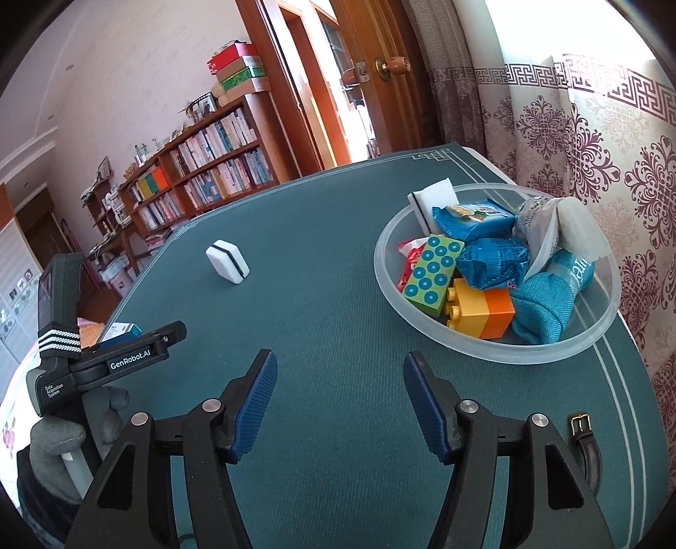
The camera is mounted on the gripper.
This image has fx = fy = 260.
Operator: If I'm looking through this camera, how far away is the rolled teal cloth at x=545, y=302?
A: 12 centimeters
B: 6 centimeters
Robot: A: 12 centimeters
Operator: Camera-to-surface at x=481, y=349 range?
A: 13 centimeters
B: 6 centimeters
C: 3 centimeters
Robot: A: 13 centimeters
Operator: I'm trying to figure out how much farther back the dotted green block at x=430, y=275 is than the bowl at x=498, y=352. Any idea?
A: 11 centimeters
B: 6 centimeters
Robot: B: 6 centimeters
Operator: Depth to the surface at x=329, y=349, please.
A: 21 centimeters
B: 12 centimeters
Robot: A: 21 centimeters
